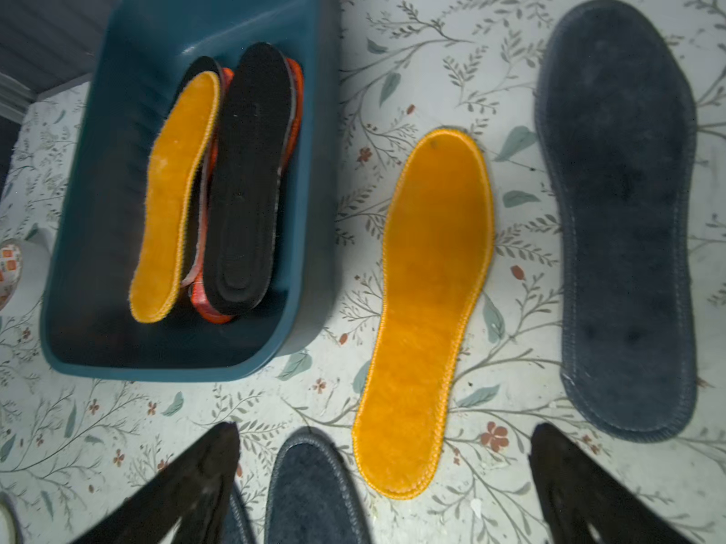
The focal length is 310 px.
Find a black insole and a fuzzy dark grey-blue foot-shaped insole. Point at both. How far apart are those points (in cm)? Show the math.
Black insole: pixel (256, 114), depth ≈ 27.7 cm
Fuzzy dark grey-blue foot-shaped insole: pixel (616, 114), depth ≈ 19.4 cm
Offset across the image ≈ 26.7 cm
Depth offset = 27.7 − 19.4 = 8.3 cm
Distance = √(offset across the image² + depth offset²) = √(26.7² + 8.3²) = 28.0 cm
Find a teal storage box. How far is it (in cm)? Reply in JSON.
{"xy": [159, 32], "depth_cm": 32.8}
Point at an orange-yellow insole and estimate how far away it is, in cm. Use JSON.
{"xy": [438, 244], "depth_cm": 21.7}
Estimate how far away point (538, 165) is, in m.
0.21
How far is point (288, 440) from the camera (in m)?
0.23
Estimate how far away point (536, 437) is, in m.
0.09
